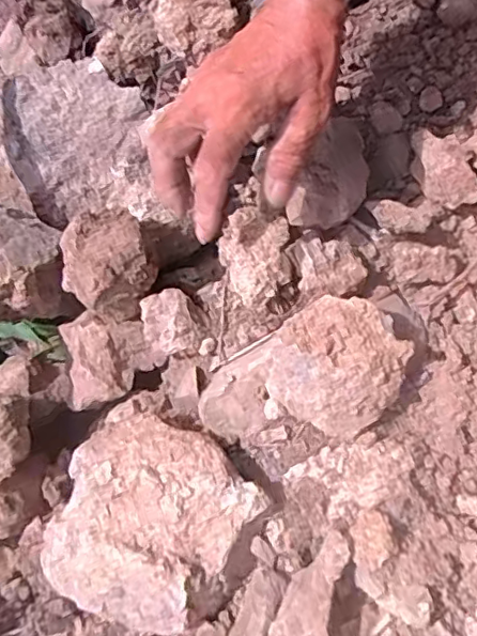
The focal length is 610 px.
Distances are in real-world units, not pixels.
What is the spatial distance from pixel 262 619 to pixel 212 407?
13.1cm

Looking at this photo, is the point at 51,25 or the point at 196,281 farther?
the point at 51,25

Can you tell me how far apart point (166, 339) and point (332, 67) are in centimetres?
23.4

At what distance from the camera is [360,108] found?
0.464 metres

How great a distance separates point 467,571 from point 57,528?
0.268 m

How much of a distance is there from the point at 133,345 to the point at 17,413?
112 mm

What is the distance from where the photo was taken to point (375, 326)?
400 millimetres

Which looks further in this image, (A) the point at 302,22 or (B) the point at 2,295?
(B) the point at 2,295

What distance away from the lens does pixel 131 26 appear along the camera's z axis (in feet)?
1.559

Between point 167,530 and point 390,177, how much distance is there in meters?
0.296

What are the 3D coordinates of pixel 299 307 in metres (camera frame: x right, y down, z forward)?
(0.047, -0.011, 0.454)

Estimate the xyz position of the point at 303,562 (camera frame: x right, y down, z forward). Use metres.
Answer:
(0.044, 0.154, 0.424)

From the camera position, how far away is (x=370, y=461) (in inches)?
16.67

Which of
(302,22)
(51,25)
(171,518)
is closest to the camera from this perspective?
(302,22)

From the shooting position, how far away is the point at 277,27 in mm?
333

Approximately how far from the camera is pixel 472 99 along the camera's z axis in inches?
18.44

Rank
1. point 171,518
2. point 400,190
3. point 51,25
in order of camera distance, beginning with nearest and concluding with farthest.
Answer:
point 171,518, point 400,190, point 51,25

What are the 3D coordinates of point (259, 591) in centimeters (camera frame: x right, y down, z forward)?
(1.5, 16.9, 42.0)

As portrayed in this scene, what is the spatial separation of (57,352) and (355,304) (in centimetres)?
32.7

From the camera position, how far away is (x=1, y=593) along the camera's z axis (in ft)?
2.189

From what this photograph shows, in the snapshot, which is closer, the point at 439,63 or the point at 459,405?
the point at 459,405

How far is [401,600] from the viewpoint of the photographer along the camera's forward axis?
39.8 centimetres

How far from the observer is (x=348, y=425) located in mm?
424
